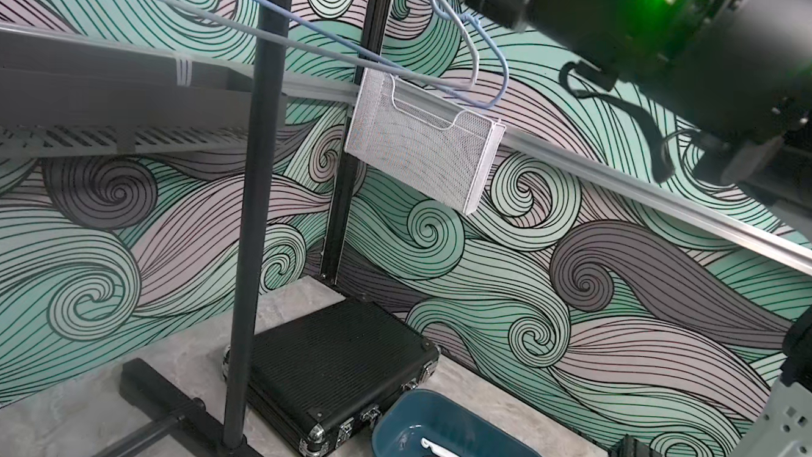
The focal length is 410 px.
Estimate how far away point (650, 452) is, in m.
0.764
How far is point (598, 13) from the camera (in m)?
0.140
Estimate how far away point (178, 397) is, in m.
0.531
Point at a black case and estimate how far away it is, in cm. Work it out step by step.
Pixel: (336, 363)
Opposite edges: (293, 320), (379, 415)
Size in the image = √((379 - 293)² + (415 - 320)²) = 128 px
True size ≈ 20.9 cm
Distance from the camera = focal length × true size / size in the image = 410 × 20.9 / 128 = 66.9 cm
